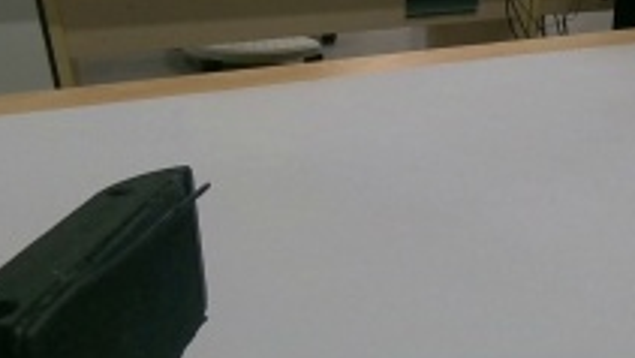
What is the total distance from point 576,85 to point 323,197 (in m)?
0.253

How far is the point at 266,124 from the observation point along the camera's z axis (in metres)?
0.431

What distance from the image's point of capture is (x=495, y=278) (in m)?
0.279

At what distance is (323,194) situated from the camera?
35.1cm

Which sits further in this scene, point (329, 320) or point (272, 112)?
point (272, 112)

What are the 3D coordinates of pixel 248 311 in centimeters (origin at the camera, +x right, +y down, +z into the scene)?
(-2.6, 5.2, 27.0)

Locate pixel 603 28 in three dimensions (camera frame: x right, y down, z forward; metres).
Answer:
(0.838, -0.443, 1.799)

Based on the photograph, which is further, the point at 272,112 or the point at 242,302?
the point at 272,112

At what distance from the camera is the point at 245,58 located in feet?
6.837

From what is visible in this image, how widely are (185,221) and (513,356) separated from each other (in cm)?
18.3

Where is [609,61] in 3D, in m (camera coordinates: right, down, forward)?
(0.254, -0.103, 0.535)

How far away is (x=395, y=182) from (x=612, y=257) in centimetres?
12.2

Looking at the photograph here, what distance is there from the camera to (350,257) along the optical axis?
0.299m

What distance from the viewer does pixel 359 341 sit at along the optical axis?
0.251m

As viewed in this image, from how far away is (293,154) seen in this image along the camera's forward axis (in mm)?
392

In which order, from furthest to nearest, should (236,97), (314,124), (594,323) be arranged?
1. (236,97)
2. (314,124)
3. (594,323)

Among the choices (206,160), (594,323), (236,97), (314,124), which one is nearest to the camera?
(594,323)

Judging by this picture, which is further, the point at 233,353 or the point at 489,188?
the point at 489,188

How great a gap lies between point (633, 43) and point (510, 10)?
120.6cm

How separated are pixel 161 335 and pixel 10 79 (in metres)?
1.490

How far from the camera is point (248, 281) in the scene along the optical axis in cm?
28.7

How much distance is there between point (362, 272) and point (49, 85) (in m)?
1.328

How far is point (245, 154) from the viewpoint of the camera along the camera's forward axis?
39.4 centimetres
